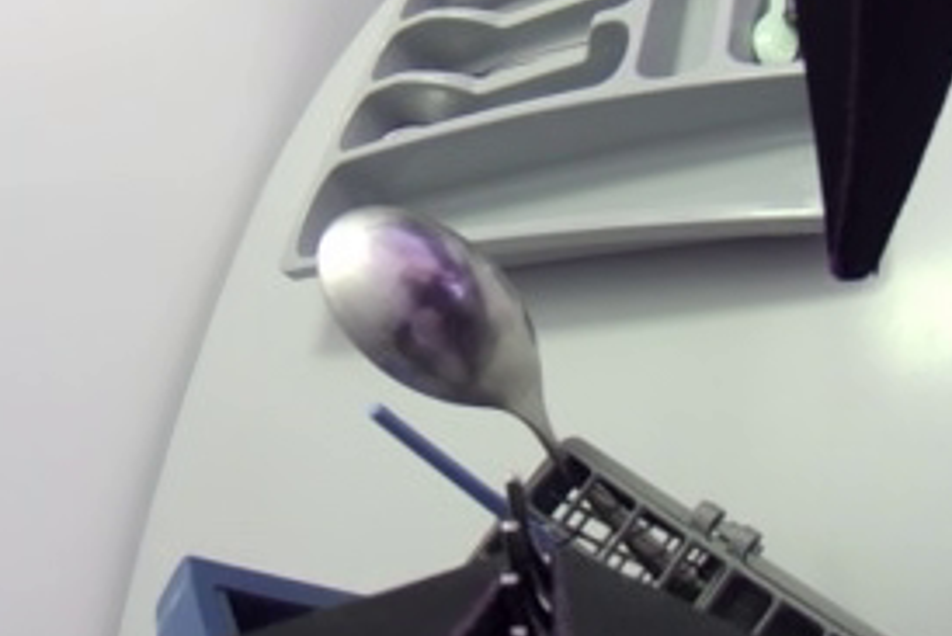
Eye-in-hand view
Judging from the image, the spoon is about 69 millimeters long.
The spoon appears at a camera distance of 179 millimeters.
